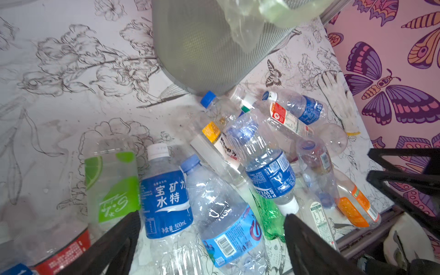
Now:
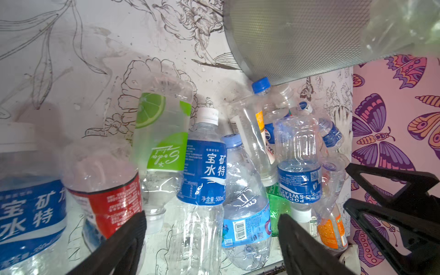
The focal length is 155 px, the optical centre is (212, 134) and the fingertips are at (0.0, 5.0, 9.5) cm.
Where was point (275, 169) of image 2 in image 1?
[244, 172]
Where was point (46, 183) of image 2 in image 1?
[10, 268]
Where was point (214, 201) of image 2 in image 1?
[173, 229]
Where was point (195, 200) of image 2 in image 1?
[156, 234]
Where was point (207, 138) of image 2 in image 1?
[155, 174]
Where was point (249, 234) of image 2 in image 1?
[238, 246]
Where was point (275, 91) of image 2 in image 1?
[225, 98]
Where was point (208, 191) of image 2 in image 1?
[165, 222]
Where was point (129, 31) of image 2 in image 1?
[74, 112]
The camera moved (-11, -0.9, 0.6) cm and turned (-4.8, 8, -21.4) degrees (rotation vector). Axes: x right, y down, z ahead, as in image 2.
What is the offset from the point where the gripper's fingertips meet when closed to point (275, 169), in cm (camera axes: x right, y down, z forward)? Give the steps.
In image 1: (244, 172)
Lens distortion: small
With the camera's turn undone = (244, 172) rotated by (4.8, -8, 21.4) degrees = (209, 163)
Parallax in x = 209 − 275 = -66 px
Pixels from centre = 209 − 212 = -3 px
Depth = (focal length × move right − pixels from centre × move ahead) / parallax = (155 × (-11) − (-3) × 0.6) / (-66) = (-1705 − (-1.8)) / (-66) = -1703.2 / (-66) = 25.8 cm
Right of the camera ≈ 10.5 cm
Down from the camera ≈ 5.4 cm
Offset = (right, down, depth) − fingertips = (10.5, 5.4, 25.8) − (0.0, 5.0, 9.5) = (10.5, 0.4, 16.3) cm
Between the fingers? no
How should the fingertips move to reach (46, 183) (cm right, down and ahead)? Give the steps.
In image 1: (10, 268)
Lens distortion: small
With the camera's turn undone = (10, 268) rotated by (4.8, -8, 21.4) degrees = (-91, 176)
Parallax in x = -91 − 46 = -137 px
Pixels from centre = -91 − 212 = -303 px
Depth = (focal length × move right − pixels from centre × move ahead) / parallax = (155 × (-11) − (-303) × 0.6) / (-137) = (-1705 − (-181.8)) / (-137) = -1523.2 / (-137) = 11.1 cm
Right of the camera ≈ -12.0 cm
Down from the camera ≈ 3.3 cm
Offset = (right, down, depth) − fingertips = (-12.0, 3.3, 11.1) − (0.0, 5.0, 9.5) = (-12.0, -1.7, 1.6) cm
Between the fingers? no
